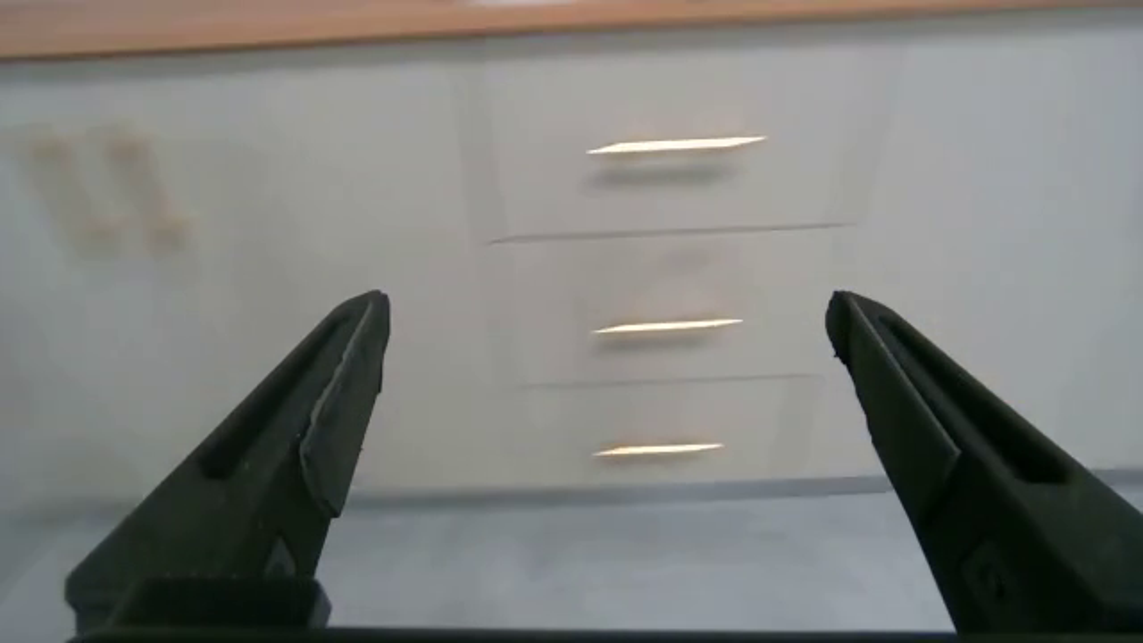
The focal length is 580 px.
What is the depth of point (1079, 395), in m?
0.78
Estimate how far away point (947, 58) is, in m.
0.53
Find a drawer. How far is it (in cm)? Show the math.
Location: (584, 91)
Edge pixels: (492, 138), (879, 123)
Size in the image = sqrt((879 - 492)^2 + (138 - 123)^2) = 387 px
Actual size: about 38.3 cm
Depth = focal length * actual size / size in the image = 580 * 38.3 / 387 = 57.4 cm
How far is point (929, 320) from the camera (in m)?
0.71
